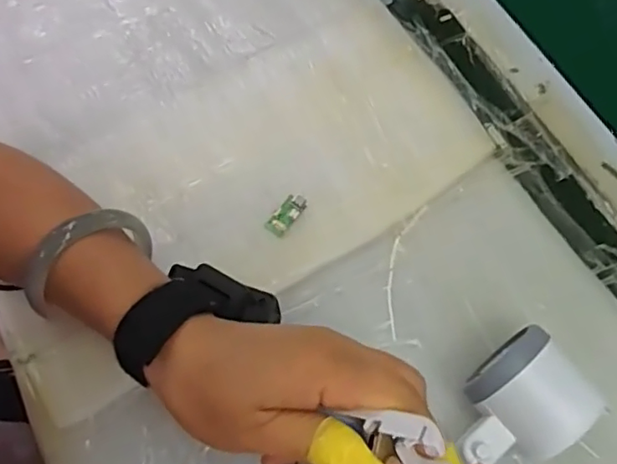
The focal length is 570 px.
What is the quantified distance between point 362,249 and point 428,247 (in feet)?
0.146

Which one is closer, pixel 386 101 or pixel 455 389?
pixel 455 389

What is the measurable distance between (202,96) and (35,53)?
138 millimetres

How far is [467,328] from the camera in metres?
0.378

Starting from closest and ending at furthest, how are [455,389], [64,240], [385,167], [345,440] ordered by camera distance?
[345,440] < [64,240] < [455,389] < [385,167]

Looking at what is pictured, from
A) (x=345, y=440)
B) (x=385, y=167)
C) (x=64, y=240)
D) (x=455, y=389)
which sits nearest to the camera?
(x=345, y=440)

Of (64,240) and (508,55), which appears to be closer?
(64,240)

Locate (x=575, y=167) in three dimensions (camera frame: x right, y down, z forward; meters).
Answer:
(0.194, -0.047, 0.423)

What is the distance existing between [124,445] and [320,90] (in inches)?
10.75

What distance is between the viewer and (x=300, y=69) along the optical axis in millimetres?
429

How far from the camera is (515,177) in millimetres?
413

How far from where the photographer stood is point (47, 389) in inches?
13.67

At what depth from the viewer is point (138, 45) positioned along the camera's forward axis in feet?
1.461

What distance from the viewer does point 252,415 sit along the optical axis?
0.233m

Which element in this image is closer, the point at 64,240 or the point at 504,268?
the point at 64,240

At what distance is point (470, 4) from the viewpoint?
47.1cm

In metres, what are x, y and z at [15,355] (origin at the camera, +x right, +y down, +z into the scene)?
(-0.185, 0.078, 0.357)

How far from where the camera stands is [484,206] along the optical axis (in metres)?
0.401

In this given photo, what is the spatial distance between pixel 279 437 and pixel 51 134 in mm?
294

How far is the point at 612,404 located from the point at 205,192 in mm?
292

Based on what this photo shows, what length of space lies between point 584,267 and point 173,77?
32.6 cm

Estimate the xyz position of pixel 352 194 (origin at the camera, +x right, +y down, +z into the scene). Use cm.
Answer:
(3.0, -2.6, 39.8)

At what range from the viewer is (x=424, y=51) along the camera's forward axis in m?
0.448
